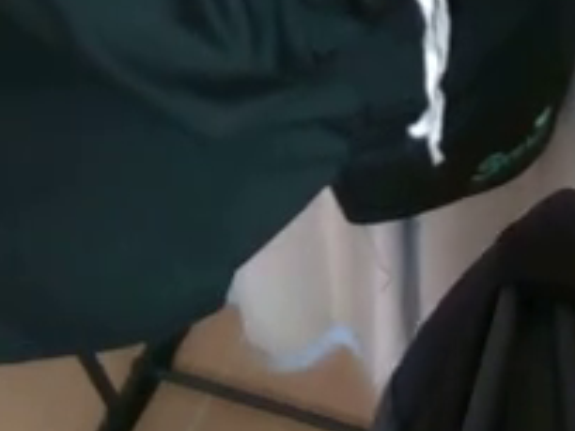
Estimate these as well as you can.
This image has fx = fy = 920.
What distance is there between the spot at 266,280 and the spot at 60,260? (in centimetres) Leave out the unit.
68.8
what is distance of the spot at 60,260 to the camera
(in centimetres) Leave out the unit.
66.7
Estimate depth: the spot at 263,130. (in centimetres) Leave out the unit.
64.3
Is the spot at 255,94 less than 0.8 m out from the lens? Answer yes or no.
Yes
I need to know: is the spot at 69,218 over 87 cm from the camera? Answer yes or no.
No
